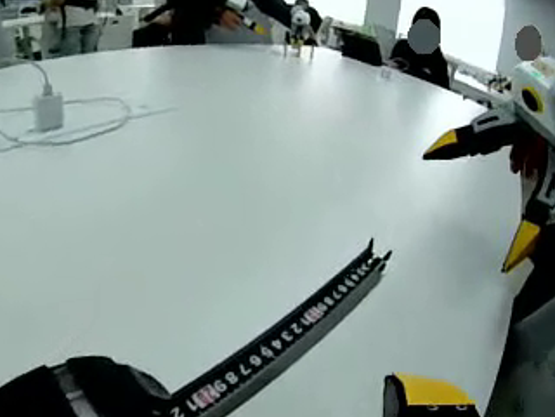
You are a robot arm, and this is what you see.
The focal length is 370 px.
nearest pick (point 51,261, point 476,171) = Point 51,261.
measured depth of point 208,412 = 17.6 cm.
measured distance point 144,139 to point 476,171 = 63.6 cm.
